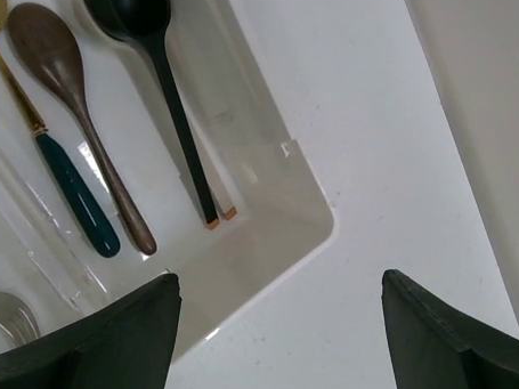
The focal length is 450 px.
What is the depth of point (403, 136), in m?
0.434
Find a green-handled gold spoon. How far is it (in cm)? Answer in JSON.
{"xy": [79, 203], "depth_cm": 26.8}
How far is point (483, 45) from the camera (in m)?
0.400
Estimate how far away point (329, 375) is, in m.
0.401
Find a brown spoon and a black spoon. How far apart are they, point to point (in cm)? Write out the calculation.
Brown spoon: at (49, 49), depth ~ 24.6 cm
Black spoon: at (132, 9), depth ~ 24.6 cm
Difference in the image plane ~ 5.1 cm
Depth difference = 24.6 - 24.6 = 0.0 cm
Straight-line distance = sqrt(difference in the image plane**2 + depth difference**2) = sqrt(5.1**2 + 0.0**2) = 5.1 cm
